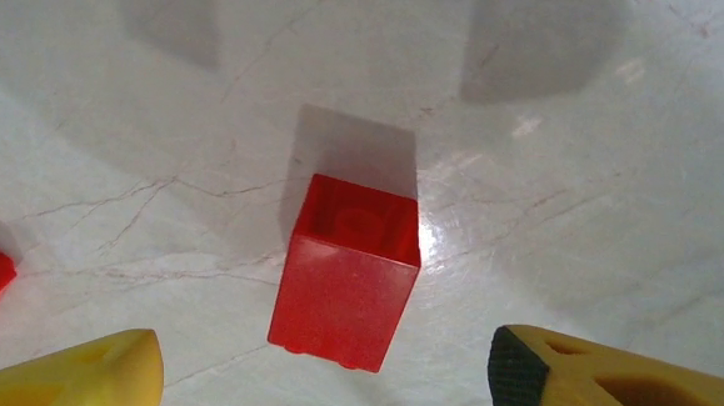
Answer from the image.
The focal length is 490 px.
how far is the red lego near (353, 264) in front of gripper along the direction its pointing
Measure in meters.
~0.028 m.

Looking at the image, how far left or right of the fingertips is the red lego near (353, 264)? Measure in meters.
Right by 0.007 m.

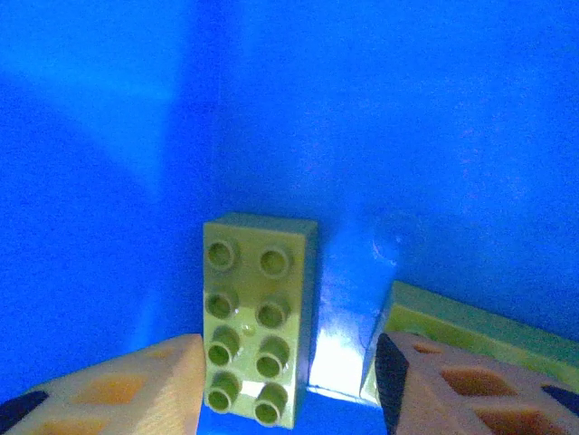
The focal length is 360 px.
how far is the studs-up lime brick near (258, 257) in front of gripper along the direction its pointing
Measure in meters.
~0.014 m.

Looking at the image, how far left or right of the fingertips is the studs-up lime brick near (258, 257)? Measure in meters.
Left by 0.009 m.

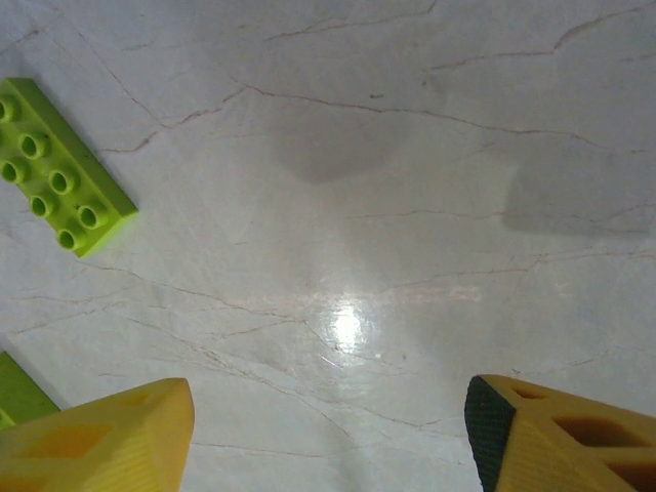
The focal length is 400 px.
how far is the studs-up lime brick near (69, 190) in front of gripper along the direction its pointing
Measure in meters.
~0.071 m.

Looking at the image, how far left or right of the fingertips is the studs-up lime brick near (69, 190)? Measure in meters.
Left by 0.094 m.

